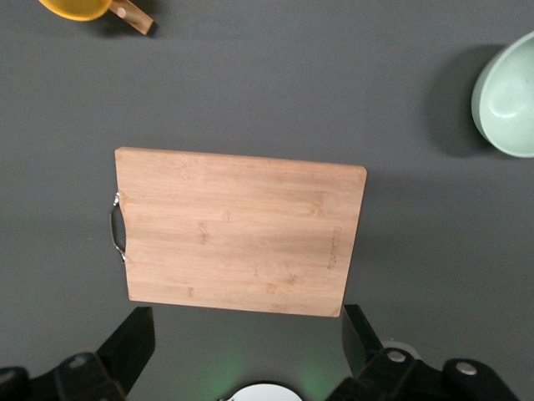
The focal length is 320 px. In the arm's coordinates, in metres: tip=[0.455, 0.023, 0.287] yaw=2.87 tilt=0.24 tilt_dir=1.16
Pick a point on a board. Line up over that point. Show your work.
Board: pixel (244, 233)
Spot straight below the gripper: (268, 182)
Error right in the picture ≈ -0.037 m
Error up in the picture ≈ -0.074 m
Picture right, in the arm's axes = (cos(yaw), sin(yaw)) = (cos(2.87), sin(2.87)) = (-0.963, 0.268)
Picture up, in the arm's axes = (-sin(yaw), cos(yaw)) = (-0.268, -0.963)
Move = error right × picture right + error up × picture up = -0.037 × (-0.963, 0.268) + (-0.074) × (-0.268, -0.963) = (0.055, 0.061) m
New position = tip + move = (0.455, 0.023) + (0.055, 0.061) = (0.510, 0.084) m
Length of the move = √(0.055² + 0.061²) = 0.082 m
Lined up to begin with (within 0.02 m)? 0.082 ≥ 0.02, so no
